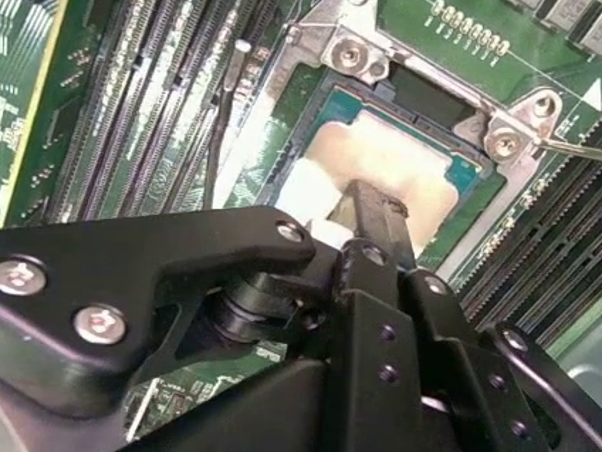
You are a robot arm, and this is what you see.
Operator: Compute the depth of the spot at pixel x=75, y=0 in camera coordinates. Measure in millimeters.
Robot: Its depth is about 115 millimeters.
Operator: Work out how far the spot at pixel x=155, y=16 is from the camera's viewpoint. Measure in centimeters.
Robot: The depth is 14.0 centimeters.
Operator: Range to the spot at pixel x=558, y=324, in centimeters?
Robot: 18.0 centimeters from the camera.
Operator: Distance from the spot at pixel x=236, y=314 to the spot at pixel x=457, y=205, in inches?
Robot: About 3.1 inches, straight-line.
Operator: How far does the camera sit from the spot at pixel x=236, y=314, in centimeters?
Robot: The camera is 10.7 centimeters from the spot at pixel x=236, y=314.
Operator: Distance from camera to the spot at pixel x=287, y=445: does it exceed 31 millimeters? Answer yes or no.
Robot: yes
